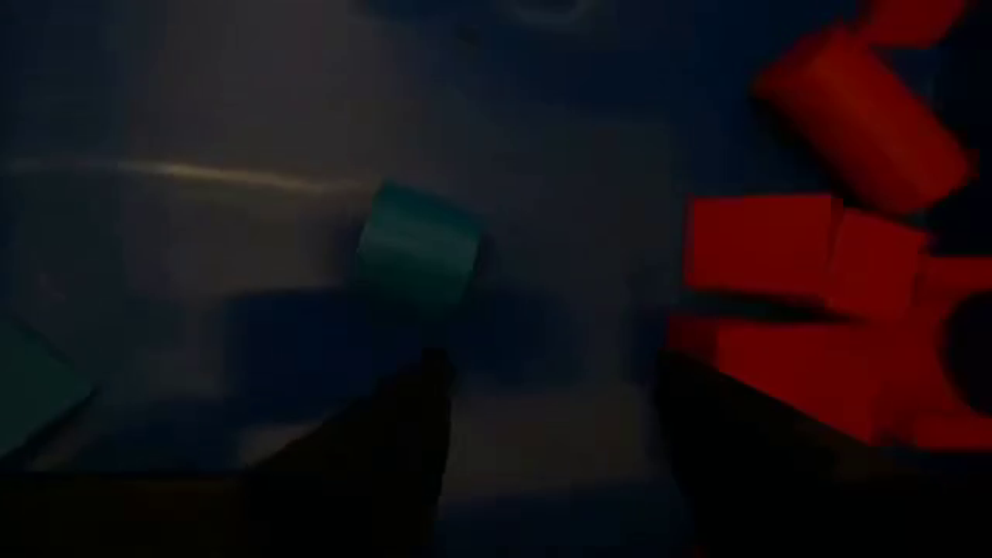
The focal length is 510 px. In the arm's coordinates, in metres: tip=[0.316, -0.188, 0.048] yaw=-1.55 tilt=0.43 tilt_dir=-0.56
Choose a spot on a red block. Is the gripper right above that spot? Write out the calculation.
Red block: at (879, 137)
Going straight down, the gripper lands at: (501, 343)
Offset right in the picture ≈ 0.111 m
Offset up in the picture ≈ 0.063 m
Picture right, in the arm's axes = (cos(yaw), sin(yaw)) = (cos(-1.55), sin(-1.55)) = (0.021, -1.000)
Picture up, in the arm's axes = (-sin(yaw), cos(yaw)) = (1.000, 0.021)
Move = offset right * picture right + offset up * picture up = 0.111 * (0.021, -1.000) + 0.063 * (1.000, 0.021) = (0.065, -0.110) m
Goal = tip + move = (0.316, -0.188) + (0.065, -0.110) = (0.381, -0.298) m
Length of the move = sqrt(0.065^2 + (-0.110)^2) = 0.128 m
Lined up (within 0.02 m)? 0.128 >= 0.02, so no
